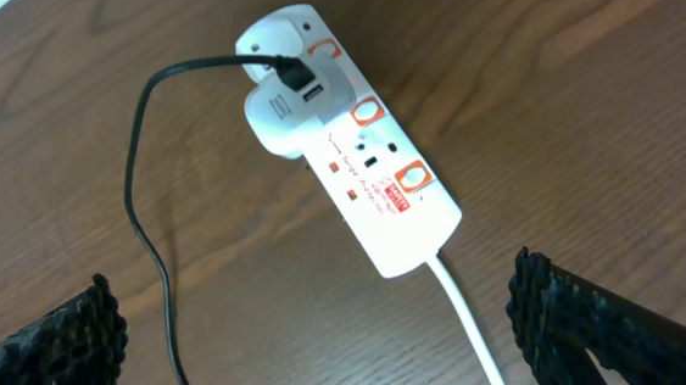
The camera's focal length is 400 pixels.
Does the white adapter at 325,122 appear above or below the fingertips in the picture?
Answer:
In the picture, the white adapter at 325,122 is above the fingertips.
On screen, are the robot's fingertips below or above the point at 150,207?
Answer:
In the 2D image, the robot's fingertips are below the point at 150,207.
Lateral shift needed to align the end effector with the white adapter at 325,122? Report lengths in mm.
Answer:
Best guess: 14 mm right.
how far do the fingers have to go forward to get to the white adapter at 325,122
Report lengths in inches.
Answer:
Roughly 6.3 in ahead of the tips.
